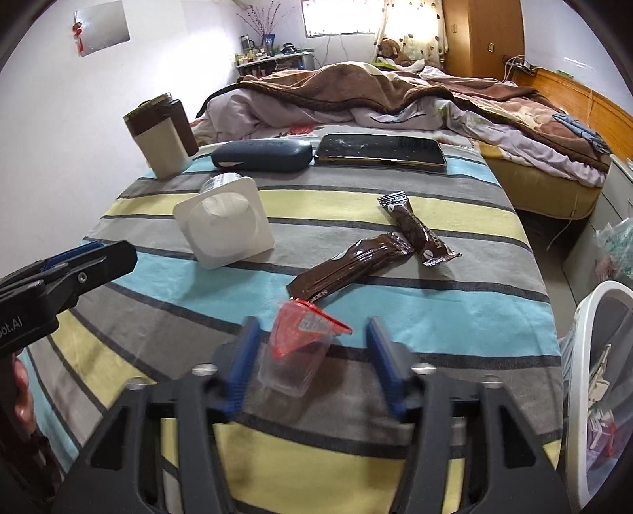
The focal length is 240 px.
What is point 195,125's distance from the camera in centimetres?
73.8

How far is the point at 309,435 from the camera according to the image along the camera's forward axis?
97mm

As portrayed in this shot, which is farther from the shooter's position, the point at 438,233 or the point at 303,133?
the point at 303,133

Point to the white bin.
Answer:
[604, 391]

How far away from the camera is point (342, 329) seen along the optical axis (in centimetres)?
11.1

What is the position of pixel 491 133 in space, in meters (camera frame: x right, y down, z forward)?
(0.570, -0.403, 0.525)

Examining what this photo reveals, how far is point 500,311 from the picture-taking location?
4.59 inches

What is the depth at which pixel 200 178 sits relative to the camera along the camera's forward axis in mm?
300

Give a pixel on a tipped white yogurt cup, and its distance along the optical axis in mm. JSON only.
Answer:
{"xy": [224, 224], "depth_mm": 163}

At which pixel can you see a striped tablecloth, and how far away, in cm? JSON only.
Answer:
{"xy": [455, 311], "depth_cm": 12.6}

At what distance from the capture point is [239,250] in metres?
0.178

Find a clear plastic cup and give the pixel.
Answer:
(295, 356)

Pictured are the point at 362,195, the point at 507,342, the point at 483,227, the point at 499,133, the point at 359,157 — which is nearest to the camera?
the point at 507,342

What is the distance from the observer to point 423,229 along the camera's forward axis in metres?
0.153

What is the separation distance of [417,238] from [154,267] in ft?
0.732

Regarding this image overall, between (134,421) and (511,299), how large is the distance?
20.1 cm

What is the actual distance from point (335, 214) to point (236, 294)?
10.3cm

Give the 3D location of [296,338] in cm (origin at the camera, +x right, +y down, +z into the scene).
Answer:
(-0.6, 3.6, 11.0)

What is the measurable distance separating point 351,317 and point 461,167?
232 mm

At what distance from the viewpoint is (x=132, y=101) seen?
3.021 ft

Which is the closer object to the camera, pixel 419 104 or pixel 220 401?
pixel 220 401
